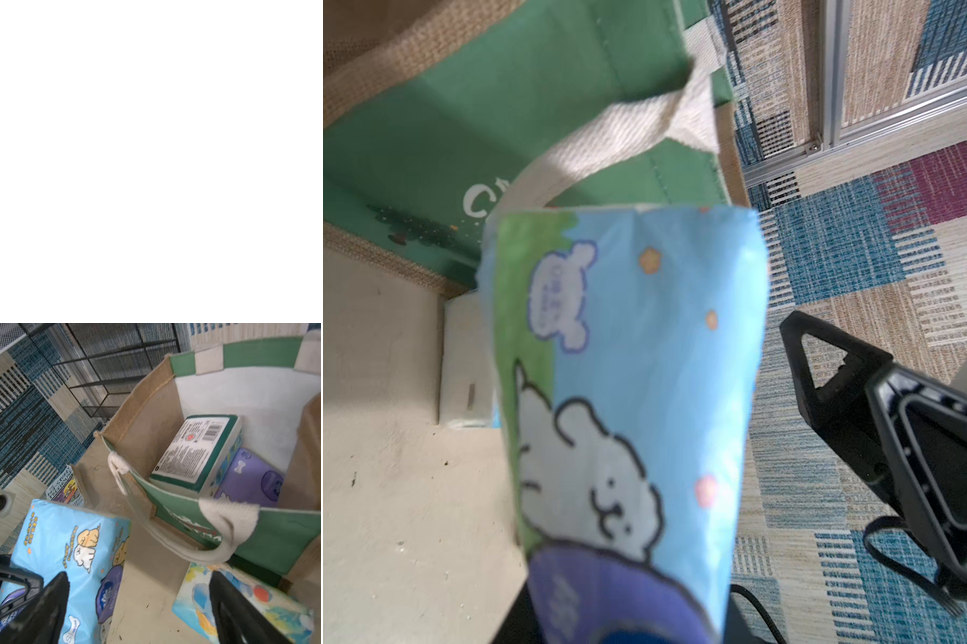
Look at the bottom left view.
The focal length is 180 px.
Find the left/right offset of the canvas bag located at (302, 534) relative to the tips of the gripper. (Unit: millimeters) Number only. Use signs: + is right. +110
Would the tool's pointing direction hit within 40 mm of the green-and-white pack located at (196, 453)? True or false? false
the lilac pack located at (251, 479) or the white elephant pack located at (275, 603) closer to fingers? white elephant pack
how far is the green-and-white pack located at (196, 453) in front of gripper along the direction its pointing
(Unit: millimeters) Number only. 193
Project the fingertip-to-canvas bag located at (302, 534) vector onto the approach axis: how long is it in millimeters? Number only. 33
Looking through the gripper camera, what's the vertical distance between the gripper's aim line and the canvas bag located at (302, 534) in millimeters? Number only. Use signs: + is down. -4
